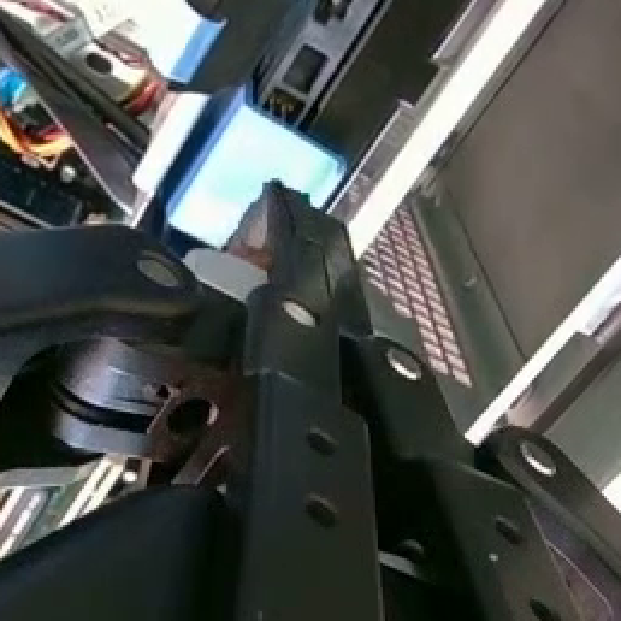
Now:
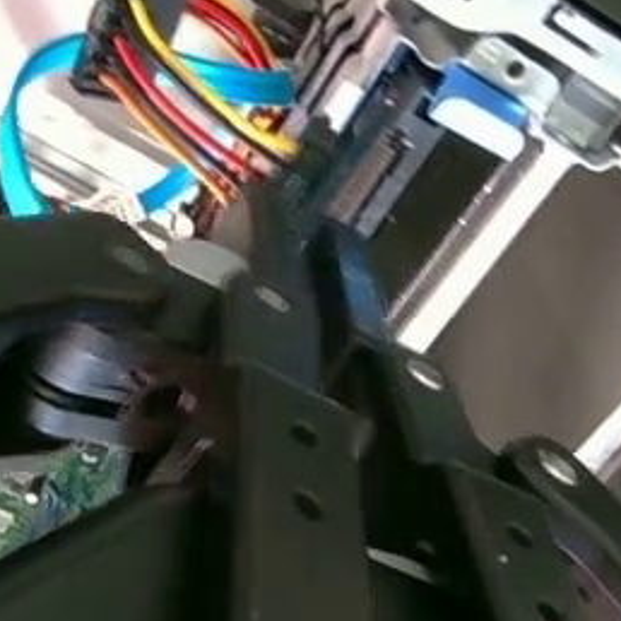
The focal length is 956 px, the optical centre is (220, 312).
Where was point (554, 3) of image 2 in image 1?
out of view
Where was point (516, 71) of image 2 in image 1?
out of view
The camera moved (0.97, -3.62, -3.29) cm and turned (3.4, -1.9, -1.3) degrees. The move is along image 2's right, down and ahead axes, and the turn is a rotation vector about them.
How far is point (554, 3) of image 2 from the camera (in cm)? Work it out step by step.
Match in image 1: out of view, so can't triangulate
Estimated depth ≈ 15.0 cm
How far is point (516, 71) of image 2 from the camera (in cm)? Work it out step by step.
Match in image 1: out of view, so can't triangulate
Estimated depth ≈ 16.7 cm
